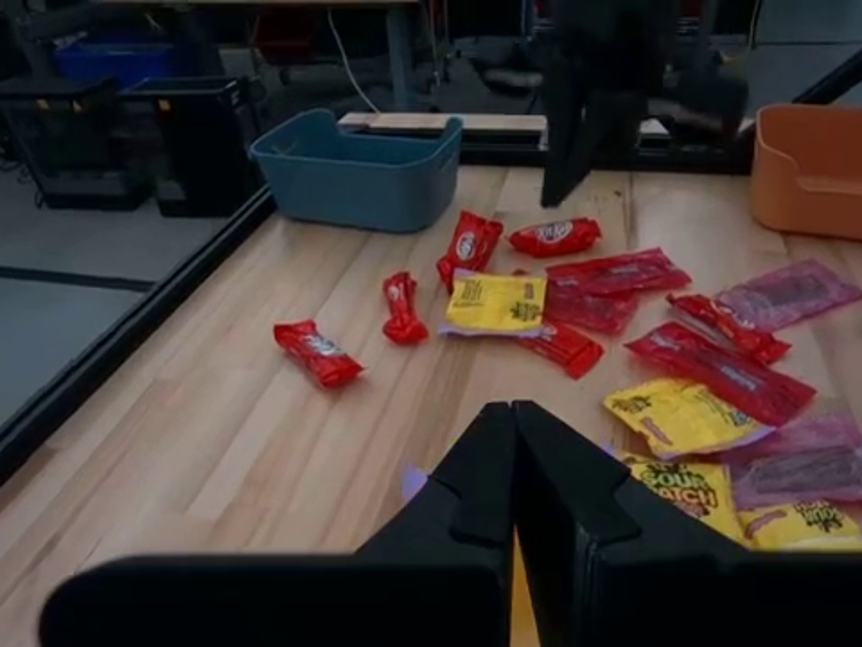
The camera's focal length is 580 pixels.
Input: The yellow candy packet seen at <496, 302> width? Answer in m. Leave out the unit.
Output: 0.074
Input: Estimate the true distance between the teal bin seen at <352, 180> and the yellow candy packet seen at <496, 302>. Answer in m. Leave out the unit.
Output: 0.200
